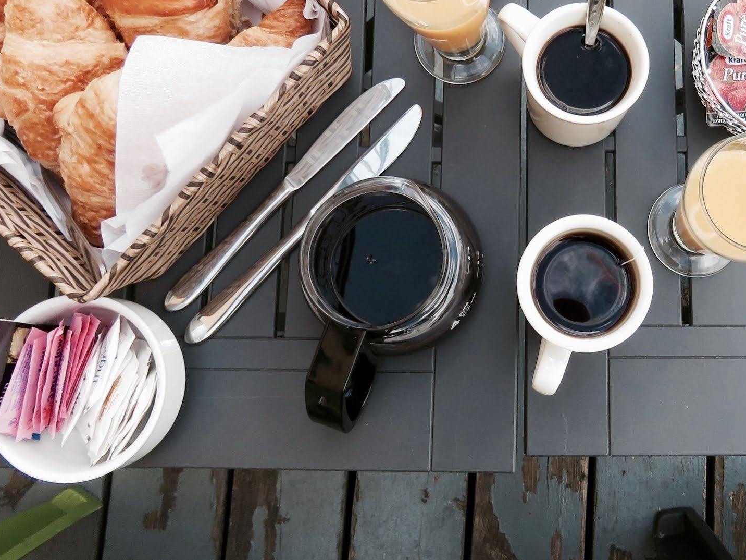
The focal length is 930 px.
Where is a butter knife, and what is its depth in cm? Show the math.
Position in the image: (285, 189)
Endpoints: (168, 309), (395, 78)
Size in pixels = √((395 - 168)² + (309 - 78)²) = 324 px
Actual size ≈ 24.2 cm
Distance from the camera = focal length · actual size / size in pixels = 930 · 24.2 / 324 = 69.5 cm
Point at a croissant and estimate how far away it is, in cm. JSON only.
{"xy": [45, 56], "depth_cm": 63.8}
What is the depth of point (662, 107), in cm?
69.2
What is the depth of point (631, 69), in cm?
62.5
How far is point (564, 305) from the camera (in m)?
0.627
